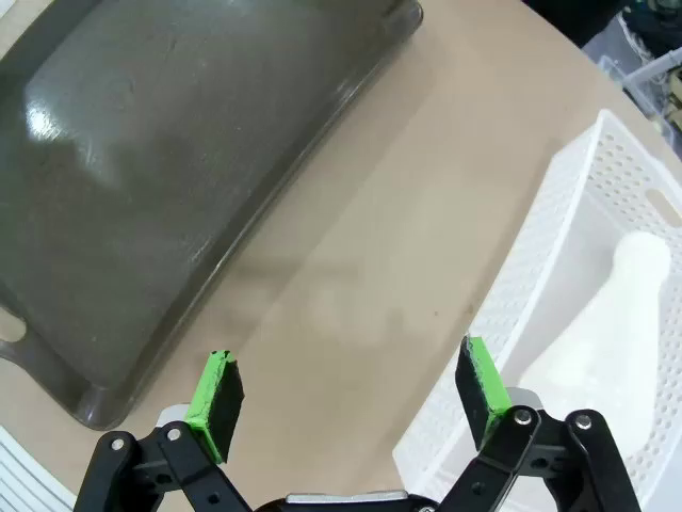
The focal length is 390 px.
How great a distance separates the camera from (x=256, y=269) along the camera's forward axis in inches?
9.74

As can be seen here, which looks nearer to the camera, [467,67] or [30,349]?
[30,349]

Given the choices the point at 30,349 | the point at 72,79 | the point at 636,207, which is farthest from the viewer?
the point at 636,207

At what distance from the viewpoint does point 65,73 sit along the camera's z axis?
232 mm

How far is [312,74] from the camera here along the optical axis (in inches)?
10.27

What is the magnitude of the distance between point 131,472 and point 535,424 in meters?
0.103

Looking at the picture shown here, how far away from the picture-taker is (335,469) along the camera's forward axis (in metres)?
0.246

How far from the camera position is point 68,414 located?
21.9 centimetres

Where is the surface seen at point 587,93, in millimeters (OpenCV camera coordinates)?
(243, -170, 304)

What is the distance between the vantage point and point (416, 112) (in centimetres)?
27.3

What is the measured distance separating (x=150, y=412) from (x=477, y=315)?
23.8cm

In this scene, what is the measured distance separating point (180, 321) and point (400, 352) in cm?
14.7

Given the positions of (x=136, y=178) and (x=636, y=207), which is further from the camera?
(x=636, y=207)

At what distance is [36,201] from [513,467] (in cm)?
32.2

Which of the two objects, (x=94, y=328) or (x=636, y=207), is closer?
(x=94, y=328)

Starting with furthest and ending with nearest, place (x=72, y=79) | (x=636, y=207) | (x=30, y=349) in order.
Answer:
(x=636, y=207), (x=72, y=79), (x=30, y=349)

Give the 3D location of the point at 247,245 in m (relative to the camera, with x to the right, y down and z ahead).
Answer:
(-0.062, -0.012, 0.248)

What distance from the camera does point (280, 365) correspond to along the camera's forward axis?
0.804 feet

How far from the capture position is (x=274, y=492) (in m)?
0.239

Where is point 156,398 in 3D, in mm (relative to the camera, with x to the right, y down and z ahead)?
(-126, 90, 231)

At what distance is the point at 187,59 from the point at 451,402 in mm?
304

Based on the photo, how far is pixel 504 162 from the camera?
11.03 inches

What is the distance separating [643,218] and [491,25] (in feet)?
0.729
